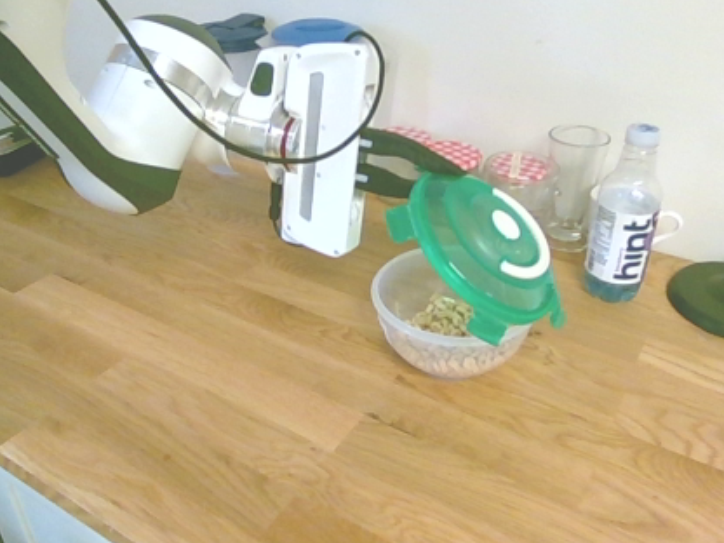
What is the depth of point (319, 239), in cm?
66.7
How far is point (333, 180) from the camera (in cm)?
64.1
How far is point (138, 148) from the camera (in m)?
0.565
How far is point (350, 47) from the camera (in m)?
0.596
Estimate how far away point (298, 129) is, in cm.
64.2
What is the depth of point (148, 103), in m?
0.574
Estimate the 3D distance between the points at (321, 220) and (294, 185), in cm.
4.2
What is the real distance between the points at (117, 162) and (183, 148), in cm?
7.0
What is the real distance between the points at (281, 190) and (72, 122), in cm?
23.5
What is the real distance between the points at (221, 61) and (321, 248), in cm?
19.8
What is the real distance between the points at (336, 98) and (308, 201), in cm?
10.6
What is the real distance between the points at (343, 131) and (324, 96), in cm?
3.6
